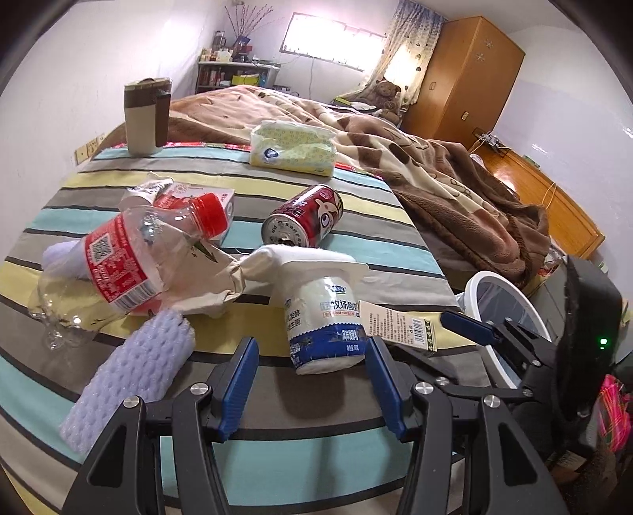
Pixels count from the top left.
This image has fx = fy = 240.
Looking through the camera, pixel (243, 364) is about 9.6 cm away.
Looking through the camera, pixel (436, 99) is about 152.0 cm away.
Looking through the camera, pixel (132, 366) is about 9.6 cm away.
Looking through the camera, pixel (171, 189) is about 20.0 cm away.
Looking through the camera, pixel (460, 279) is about 62.0 cm away.
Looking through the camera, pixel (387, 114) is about 194.9 cm away.
